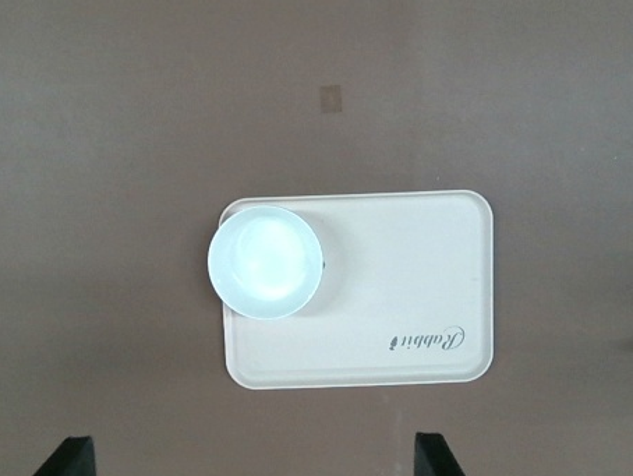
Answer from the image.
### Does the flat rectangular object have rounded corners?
Yes, its corners are rounded.

### Estimate depth: the white bowl at <267, 261>. [centimeters] Write numbers in words.
fifty-nine centimetres

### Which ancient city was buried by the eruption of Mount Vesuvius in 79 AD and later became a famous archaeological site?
Pompeii was buried by the eruption of Mount Vesuvius in 79 AD.

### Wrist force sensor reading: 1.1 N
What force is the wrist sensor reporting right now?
It reads 1.1 N.

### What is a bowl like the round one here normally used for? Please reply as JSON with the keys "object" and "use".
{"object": "bowl", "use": "holding food such as soup, rice or cereal"}

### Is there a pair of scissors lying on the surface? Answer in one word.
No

